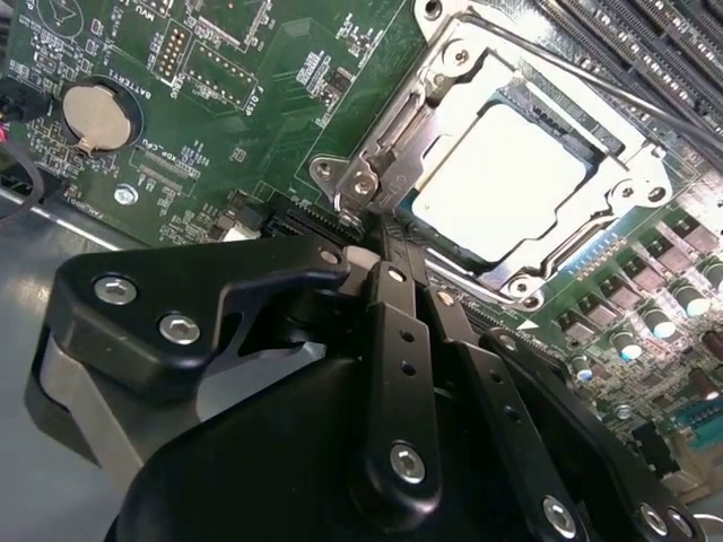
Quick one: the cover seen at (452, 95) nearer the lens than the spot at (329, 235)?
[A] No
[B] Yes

[B] Yes

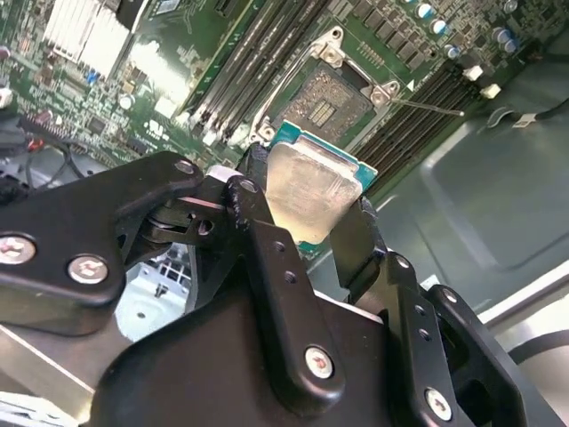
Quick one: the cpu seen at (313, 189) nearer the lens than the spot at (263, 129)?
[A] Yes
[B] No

[A] Yes

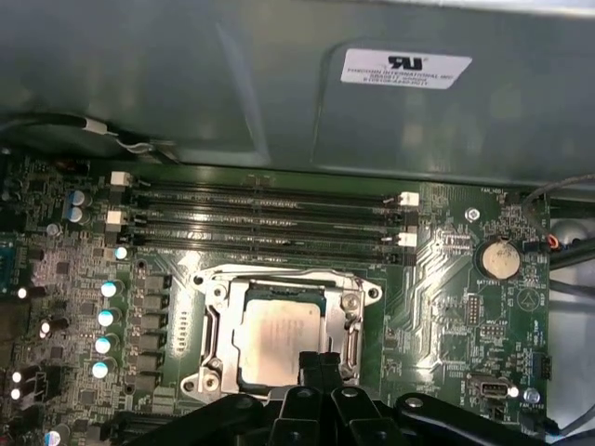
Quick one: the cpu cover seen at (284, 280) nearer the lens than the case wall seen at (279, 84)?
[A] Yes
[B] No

[B] No

